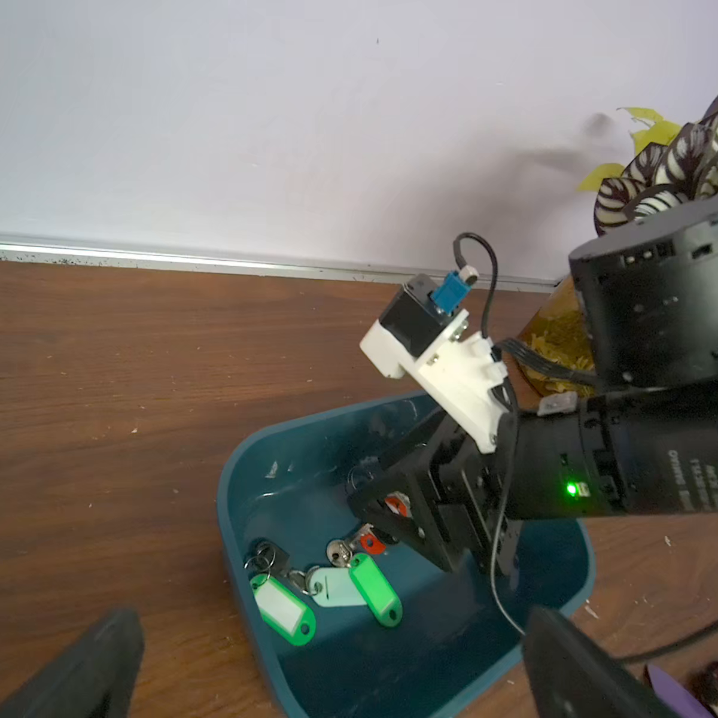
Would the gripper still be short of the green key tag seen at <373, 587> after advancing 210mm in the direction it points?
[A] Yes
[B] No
B
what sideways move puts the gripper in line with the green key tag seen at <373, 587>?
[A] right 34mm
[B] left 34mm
A
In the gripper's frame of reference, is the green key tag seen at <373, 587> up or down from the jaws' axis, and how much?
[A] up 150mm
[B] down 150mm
B
